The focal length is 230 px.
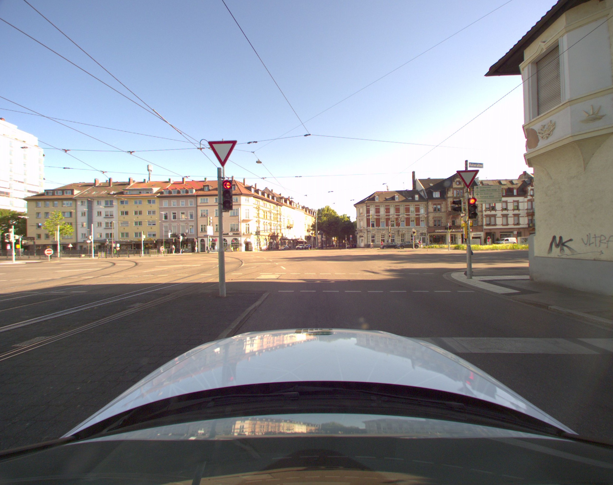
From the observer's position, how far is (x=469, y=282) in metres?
8.22

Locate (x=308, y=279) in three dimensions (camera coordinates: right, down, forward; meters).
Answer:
(-0.07, 1.49, 8.95)

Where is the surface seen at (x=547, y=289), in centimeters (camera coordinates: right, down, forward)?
(661, 134, 641)

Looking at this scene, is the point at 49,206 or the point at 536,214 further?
the point at 49,206

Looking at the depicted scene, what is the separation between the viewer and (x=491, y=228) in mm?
56875

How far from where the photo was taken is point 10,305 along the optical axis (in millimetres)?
5713

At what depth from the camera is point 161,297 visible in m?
6.36

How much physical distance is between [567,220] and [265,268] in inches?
468

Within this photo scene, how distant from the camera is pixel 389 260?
666 inches

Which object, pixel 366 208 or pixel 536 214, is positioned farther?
pixel 366 208

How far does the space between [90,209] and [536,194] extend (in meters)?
81.7

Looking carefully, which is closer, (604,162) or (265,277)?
(604,162)

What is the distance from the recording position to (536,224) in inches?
295

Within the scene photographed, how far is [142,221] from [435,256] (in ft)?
217

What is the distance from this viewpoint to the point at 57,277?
1148 centimetres

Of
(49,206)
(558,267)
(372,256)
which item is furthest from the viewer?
(49,206)

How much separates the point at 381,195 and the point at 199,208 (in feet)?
155

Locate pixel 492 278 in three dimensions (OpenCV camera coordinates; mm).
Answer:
(6750, 1379, 8530)

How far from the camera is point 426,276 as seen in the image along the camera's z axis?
9.78 m

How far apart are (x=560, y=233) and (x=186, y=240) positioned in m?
63.6

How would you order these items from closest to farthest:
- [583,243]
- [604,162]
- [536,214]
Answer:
1. [604,162]
2. [583,243]
3. [536,214]

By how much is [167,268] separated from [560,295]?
1712cm

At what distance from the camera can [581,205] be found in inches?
245
